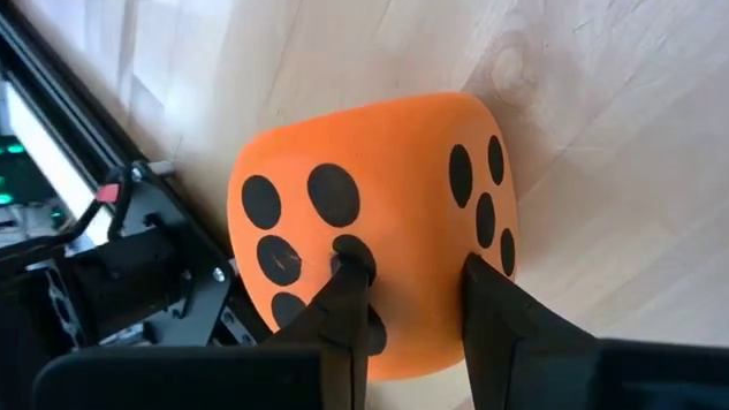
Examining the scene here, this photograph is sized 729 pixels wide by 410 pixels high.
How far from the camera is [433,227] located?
0.094m

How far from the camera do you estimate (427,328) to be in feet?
0.318

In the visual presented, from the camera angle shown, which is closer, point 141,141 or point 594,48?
point 594,48

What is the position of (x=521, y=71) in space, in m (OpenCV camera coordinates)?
(0.062, -0.052, 0.146)

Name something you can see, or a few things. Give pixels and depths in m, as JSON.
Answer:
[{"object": "orange die", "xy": [376, 215], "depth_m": 0.094}]

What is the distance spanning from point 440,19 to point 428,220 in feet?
0.342

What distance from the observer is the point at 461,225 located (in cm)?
10.2

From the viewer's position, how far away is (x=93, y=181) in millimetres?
340

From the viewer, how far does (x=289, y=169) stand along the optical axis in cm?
10.3

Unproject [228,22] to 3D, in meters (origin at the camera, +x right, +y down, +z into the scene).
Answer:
(-0.079, -0.106, 0.216)

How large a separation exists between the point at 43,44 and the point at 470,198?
41.8 cm

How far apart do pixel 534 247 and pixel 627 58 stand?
0.080 meters

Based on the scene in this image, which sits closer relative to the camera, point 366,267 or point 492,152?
point 366,267

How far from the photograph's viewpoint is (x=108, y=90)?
30.5 cm

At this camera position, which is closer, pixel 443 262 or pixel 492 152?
pixel 443 262

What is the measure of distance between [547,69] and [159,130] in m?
0.268

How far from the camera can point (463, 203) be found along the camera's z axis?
0.104 m

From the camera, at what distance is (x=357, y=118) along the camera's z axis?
0.101m
